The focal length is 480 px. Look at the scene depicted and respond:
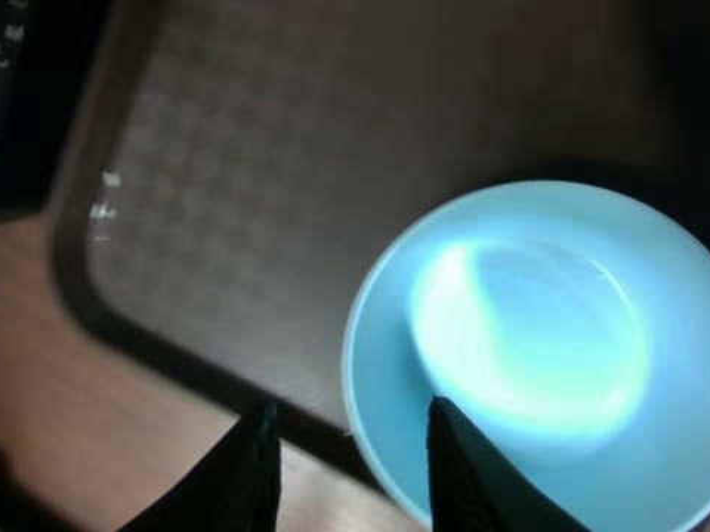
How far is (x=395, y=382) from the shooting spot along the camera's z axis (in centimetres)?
18.2

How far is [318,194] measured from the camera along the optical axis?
20.8 centimetres

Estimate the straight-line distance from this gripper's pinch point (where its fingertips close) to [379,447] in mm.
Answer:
71

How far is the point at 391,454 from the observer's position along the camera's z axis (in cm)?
16.3

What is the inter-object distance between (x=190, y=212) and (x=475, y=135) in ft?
0.43

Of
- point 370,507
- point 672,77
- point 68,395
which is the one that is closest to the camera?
point 672,77

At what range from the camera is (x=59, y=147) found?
22.4 cm

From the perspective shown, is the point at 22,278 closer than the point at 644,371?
No

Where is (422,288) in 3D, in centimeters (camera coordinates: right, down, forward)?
(2.7, 0.9, 19.3)

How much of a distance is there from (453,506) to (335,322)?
13.6 cm

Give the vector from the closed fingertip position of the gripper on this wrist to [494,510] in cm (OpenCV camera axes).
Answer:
(1.9, -0.6, -3.8)

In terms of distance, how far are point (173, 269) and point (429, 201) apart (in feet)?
0.40

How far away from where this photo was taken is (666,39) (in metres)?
0.18

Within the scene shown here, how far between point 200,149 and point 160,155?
21mm

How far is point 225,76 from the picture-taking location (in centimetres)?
21.4

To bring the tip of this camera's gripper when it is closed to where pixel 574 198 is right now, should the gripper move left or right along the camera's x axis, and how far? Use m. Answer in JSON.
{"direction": "right", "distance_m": 0.069}

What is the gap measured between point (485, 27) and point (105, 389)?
0.792 feet

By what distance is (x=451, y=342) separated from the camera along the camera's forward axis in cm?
19.6

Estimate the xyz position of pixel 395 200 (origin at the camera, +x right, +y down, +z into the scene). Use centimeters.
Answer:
(1.7, -2.8, 20.2)

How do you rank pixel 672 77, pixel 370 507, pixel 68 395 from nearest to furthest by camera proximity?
1. pixel 672 77
2. pixel 370 507
3. pixel 68 395

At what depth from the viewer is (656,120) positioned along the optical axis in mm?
181

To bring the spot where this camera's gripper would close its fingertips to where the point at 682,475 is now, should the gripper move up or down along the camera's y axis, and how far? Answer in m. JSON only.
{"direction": "down", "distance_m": 0.031}

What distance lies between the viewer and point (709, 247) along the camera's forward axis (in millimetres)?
180

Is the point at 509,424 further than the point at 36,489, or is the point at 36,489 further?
the point at 36,489

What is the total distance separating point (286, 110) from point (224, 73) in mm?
35

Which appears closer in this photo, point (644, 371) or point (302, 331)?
point (644, 371)

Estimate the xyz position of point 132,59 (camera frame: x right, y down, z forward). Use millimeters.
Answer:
(-103, -96, 218)
